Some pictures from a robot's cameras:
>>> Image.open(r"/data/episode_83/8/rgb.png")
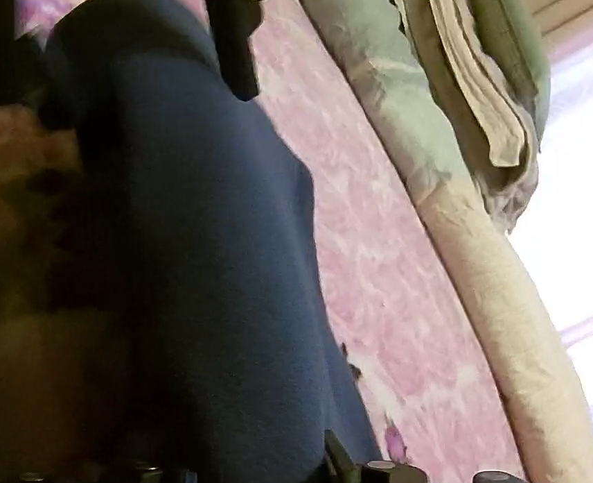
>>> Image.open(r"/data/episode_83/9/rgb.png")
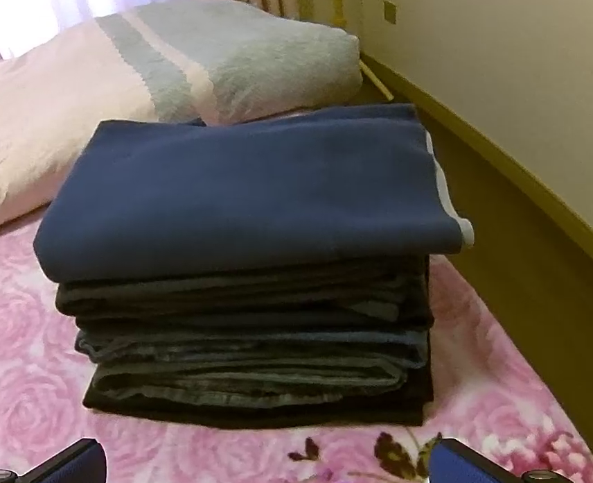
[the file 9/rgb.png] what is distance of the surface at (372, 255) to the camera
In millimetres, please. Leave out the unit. 395
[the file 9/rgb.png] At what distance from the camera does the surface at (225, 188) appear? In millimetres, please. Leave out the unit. 414
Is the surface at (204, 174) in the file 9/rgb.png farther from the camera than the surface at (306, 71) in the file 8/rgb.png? No.
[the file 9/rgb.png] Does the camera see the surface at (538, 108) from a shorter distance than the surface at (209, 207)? No.
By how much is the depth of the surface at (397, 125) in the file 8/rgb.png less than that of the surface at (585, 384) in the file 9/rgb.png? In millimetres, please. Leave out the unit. 216
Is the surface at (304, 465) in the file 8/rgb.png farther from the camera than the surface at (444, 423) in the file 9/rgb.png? No.
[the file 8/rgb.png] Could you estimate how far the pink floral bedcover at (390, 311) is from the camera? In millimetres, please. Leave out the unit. 488
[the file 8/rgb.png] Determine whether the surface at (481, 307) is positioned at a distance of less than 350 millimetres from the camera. No.
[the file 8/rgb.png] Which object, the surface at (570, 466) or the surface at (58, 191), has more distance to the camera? surface at (570, 466)
